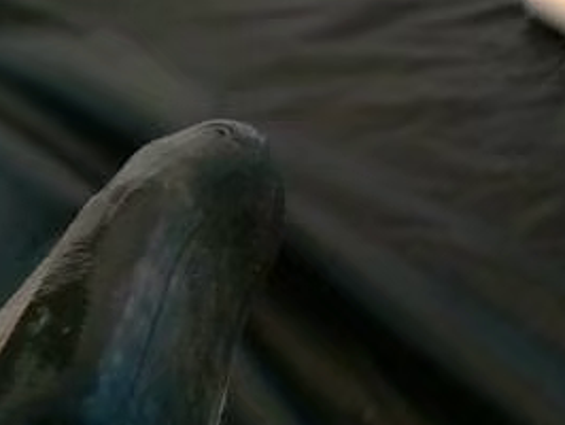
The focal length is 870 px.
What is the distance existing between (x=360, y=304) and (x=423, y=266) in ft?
0.11

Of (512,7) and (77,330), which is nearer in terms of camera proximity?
(77,330)

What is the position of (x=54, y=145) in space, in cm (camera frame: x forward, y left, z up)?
(35.4, 8.9, 2.7)

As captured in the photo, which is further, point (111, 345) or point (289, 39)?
point (289, 39)

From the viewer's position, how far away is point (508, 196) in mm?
338

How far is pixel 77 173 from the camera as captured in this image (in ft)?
1.11

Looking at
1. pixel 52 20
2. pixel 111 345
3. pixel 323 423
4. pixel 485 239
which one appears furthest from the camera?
pixel 52 20

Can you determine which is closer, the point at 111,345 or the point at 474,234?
the point at 111,345

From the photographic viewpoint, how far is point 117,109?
0.37 meters

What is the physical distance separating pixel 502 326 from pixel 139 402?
0.22m

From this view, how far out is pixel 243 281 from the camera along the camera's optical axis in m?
0.09

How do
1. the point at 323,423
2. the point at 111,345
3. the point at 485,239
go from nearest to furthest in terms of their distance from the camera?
the point at 111,345 < the point at 323,423 < the point at 485,239

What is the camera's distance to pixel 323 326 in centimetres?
26.8

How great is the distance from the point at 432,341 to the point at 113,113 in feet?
0.59

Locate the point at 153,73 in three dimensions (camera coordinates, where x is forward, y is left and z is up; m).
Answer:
(0.404, 0.059, 0.065)

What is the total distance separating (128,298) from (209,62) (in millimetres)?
367

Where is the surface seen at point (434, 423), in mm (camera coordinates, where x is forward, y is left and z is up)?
(239, -43, -59)

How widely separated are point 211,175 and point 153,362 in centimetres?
2.4

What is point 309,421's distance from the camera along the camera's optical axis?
237mm

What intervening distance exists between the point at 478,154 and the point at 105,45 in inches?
7.48

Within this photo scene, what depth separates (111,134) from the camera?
357 millimetres

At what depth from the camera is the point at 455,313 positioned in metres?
0.27

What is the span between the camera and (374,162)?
35.6 centimetres
